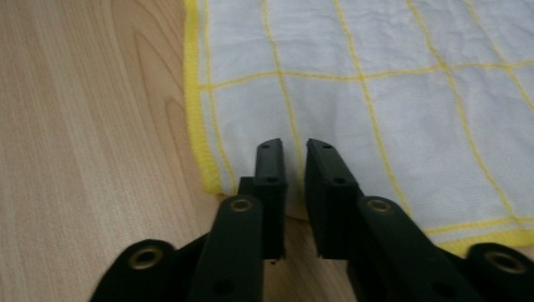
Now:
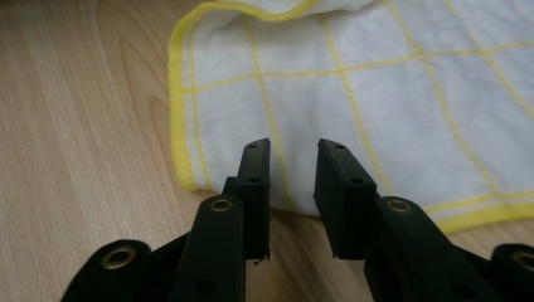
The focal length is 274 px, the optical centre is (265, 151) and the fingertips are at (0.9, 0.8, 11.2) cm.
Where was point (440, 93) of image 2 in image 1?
[460, 108]
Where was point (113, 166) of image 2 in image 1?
[127, 169]
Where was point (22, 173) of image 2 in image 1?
[31, 171]
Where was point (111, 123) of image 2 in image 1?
[125, 123]
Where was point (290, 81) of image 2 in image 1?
[311, 82]
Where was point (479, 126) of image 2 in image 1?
[498, 145]
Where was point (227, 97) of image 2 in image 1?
[246, 96]
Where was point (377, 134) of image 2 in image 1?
[395, 146]
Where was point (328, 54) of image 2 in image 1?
[348, 60]
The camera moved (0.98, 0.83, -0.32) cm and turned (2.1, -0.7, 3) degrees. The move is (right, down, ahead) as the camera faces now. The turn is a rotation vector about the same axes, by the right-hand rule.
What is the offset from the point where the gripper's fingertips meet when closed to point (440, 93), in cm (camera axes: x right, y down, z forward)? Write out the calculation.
Same point in image 1: (460, 108)
Lens distortion: small
With the camera's turn undone = (460, 108) rotated by (-2.1, 0.7, -3) degrees = (462, 108)
Parallax in x = 462 − 440 = 22 px
Pixels from centre = 462 − 265 = 197 px
Depth = (focal length × move right − pixels from centre × move ahead) ÷ parallax = (274 × 0.98 − 197 × (-0.32)) ÷ 22 = (268.52 − (-63.04)) ÷ 22 = 331.56 ÷ 22 = 15.1 cm
Right of the camera = (x − centre x) × depth ÷ focal length = (440 − 265) × 15.1 ÷ 274 = 9.6 cm
Down from the camera = (y − centre y) × depth ÷ focal length = (93 − 151) × 15.1 ÷ 274 = -3.2 cm
Offset = (right, down, depth) − fingertips = (9.6, -3.2, 15.1) − (0.9, 0.8, 11.2) = (8.7, -4.0, 3.9) cm
Between the fingers? no
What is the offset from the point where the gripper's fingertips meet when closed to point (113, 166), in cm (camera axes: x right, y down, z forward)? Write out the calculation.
Same point in image 1: (127, 169)
Lens distortion: small
With the camera's turn undone = (127, 169) rotated by (-2.1, 0.7, -3) degrees = (132, 186)
Parallax in y = 186 − 166 = 20 px
Pixels from centre = 186 − 151 = 35 px
Depth = (focal length × move down − pixels from centre × move ahead) ÷ parallax = (274 × 0.83 − 35 × (-0.32)) ÷ 20 = (227.42 − (-11.2)) ÷ 20 = 238.62 ÷ 20 = 11.9 cm
Right of the camera = (x − centre x) × depth ÷ focal length = (113 − 265) × 11.9 ÷ 274 = -6.6 cm
Down from the camera = (y − centre y) × depth ÷ focal length = (166 − 151) × 11.9 ÷ 274 = 0.7 cm
Offset = (right, down, depth) − fingertips = (-6.6, 0.7, 11.9) − (0.9, 0.8, 11.2) = (-7.5, -0.1, 0.7) cm
Between the fingers? no
